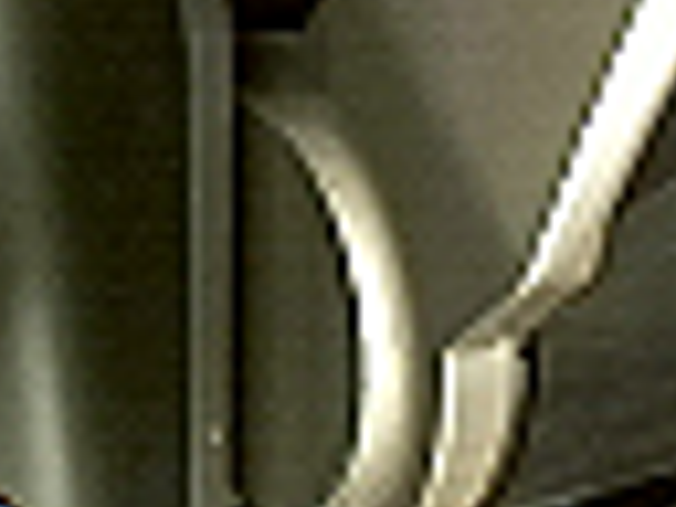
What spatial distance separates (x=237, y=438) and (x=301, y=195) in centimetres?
6.9

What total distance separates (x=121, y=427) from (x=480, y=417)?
93mm

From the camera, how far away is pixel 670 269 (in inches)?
8.24

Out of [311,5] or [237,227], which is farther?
[311,5]

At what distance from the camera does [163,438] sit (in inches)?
9.04

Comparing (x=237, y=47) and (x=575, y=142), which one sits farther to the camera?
(x=237, y=47)

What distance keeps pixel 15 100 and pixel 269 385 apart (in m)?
0.09

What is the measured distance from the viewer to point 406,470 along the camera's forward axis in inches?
7.71

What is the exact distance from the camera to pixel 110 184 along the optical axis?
21.9 centimetres

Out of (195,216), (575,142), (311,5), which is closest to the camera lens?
(575,142)

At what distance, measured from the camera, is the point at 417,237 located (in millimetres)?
184

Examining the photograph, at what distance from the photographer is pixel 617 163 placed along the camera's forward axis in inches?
6.37

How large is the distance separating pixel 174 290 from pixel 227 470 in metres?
0.05

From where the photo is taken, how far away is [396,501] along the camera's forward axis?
20.1 centimetres

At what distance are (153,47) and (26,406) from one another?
0.314ft

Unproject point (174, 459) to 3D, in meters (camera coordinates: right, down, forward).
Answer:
(-0.041, 0.051, 0.230)

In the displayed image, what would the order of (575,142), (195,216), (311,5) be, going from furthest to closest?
(311,5) → (195,216) → (575,142)

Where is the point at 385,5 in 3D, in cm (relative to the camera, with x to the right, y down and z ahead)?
(0.7, -4.5, 18.6)

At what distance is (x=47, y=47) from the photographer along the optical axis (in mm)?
218

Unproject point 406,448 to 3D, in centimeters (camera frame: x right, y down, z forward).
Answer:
(1.3, 3.9, 19.4)

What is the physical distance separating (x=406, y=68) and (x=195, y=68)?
0.153 ft

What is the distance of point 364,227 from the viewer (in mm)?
191

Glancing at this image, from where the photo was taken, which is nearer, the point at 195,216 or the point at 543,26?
the point at 543,26
